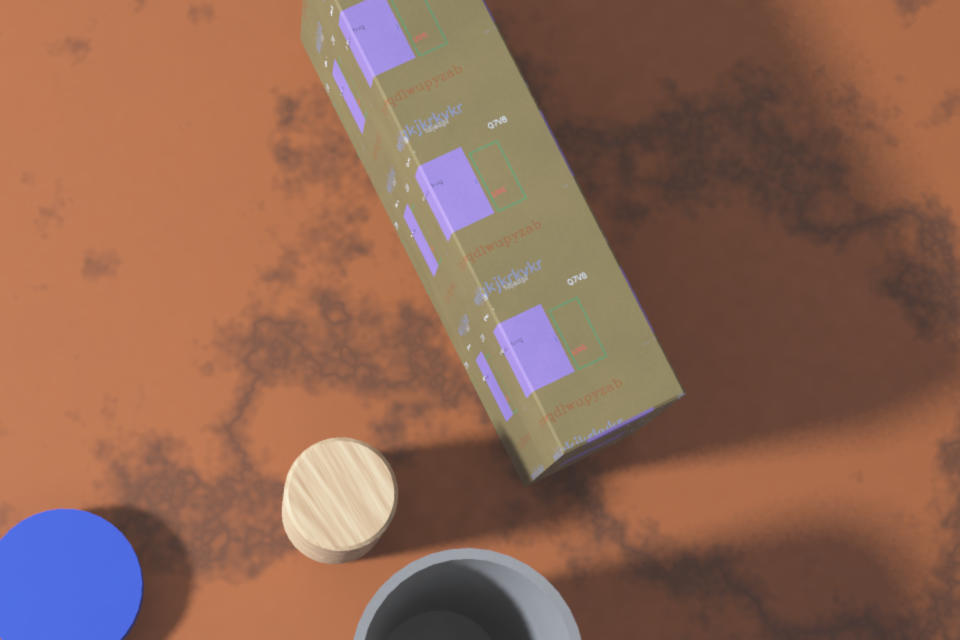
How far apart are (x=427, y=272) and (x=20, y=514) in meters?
0.153

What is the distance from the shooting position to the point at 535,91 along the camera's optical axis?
74.4 centimetres

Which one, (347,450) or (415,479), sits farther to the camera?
(415,479)

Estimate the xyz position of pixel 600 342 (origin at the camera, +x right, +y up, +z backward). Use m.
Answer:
(0.035, -0.007, -0.635)

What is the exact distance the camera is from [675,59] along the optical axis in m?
0.751

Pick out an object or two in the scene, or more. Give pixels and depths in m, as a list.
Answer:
- cylinder (338, 500): 0.653 m

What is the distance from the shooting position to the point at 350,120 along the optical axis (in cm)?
71.6

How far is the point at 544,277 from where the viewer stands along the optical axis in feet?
2.090

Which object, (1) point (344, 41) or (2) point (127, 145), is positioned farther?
(2) point (127, 145)

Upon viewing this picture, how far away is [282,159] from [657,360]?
6.52 inches

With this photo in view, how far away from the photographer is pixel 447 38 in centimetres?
64.7

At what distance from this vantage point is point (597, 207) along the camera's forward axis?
2.424 feet

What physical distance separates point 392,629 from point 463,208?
0.477 feet

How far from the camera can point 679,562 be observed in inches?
28.34

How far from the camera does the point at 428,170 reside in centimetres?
63.9

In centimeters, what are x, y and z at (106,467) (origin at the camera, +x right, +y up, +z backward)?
(-12.2, -4.8, -70.6)

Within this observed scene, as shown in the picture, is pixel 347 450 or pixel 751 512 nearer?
pixel 347 450

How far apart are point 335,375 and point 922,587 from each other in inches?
8.22
